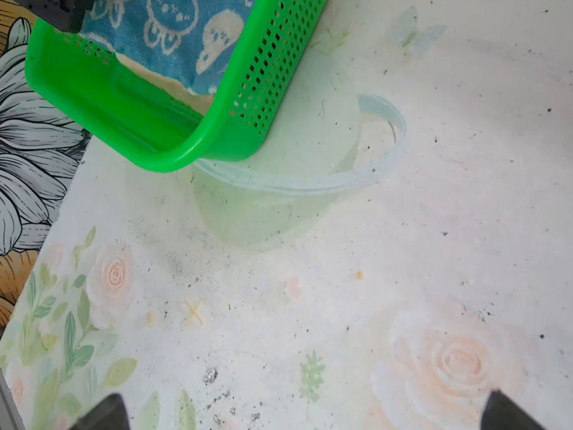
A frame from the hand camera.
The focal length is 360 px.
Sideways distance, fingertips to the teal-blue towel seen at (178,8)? It comes to 114mm to the left.
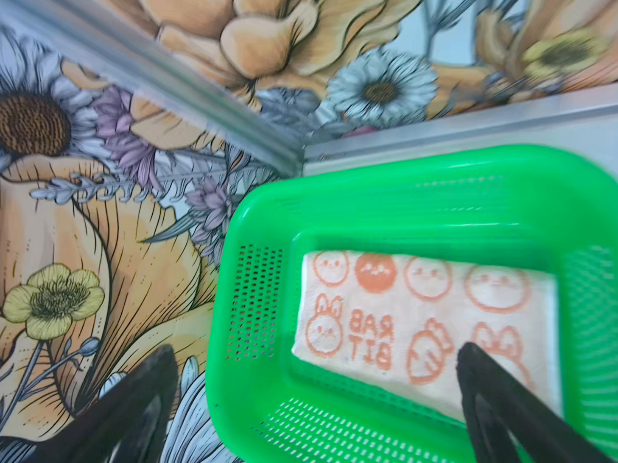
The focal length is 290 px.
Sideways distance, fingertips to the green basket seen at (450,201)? It comes to 129mm to the right.
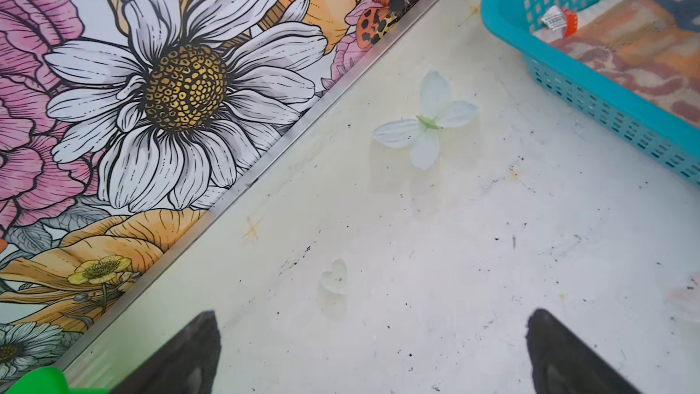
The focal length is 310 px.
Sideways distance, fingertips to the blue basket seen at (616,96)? It comes to 150mm to the right.
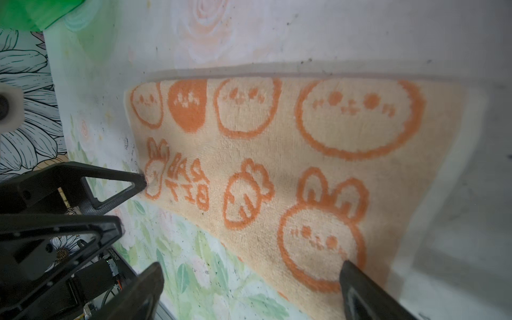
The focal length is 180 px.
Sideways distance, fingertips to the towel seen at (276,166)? It comes to 18mm to the right.
